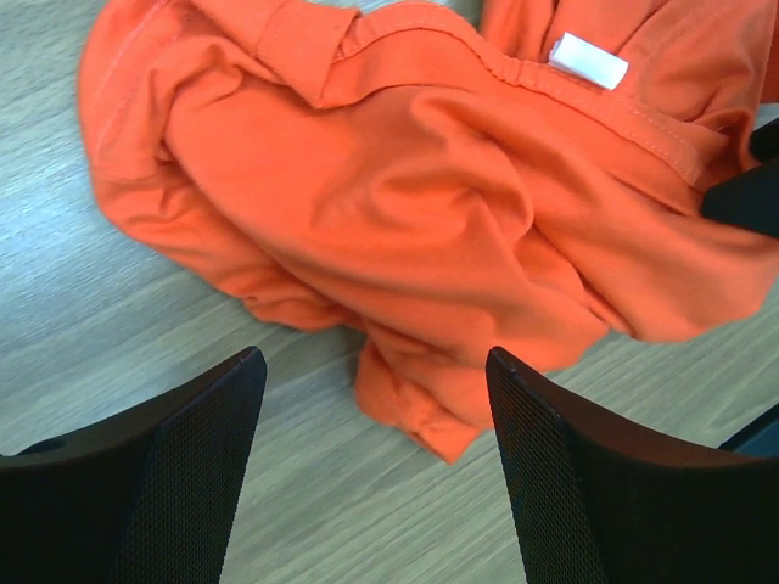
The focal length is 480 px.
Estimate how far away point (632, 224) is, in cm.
16.3
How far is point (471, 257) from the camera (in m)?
0.154
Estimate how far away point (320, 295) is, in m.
0.171
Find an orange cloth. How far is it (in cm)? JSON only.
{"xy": [391, 173], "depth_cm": 14.7}
